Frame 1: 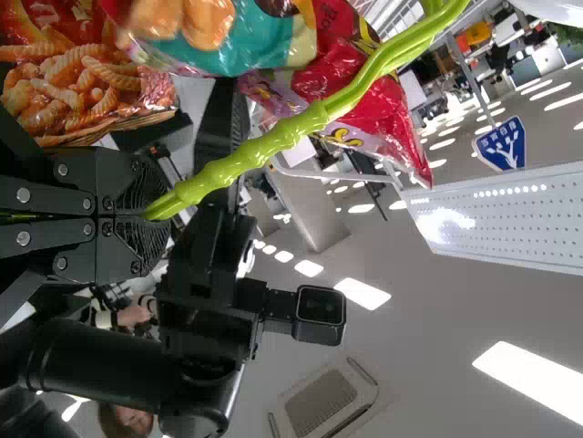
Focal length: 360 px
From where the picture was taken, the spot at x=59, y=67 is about 20.0 cm away.
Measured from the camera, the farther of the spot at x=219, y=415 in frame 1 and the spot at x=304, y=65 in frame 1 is the spot at x=219, y=415 in frame 1.
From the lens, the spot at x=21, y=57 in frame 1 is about 19.5 cm away.
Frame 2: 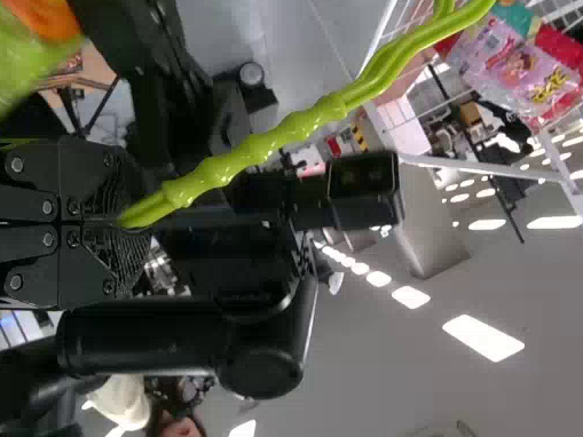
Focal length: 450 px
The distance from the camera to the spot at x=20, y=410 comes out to 47.2 cm.
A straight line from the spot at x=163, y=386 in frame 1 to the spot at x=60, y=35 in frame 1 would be 25.9 cm long.
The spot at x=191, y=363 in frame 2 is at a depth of 39.6 cm.
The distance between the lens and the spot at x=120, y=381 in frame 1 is 29.4 cm.
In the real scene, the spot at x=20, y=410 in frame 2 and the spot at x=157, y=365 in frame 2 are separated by 18.8 cm, point to point.
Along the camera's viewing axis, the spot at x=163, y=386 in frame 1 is 29.0 cm out.
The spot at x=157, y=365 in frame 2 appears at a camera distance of 40.8 cm.
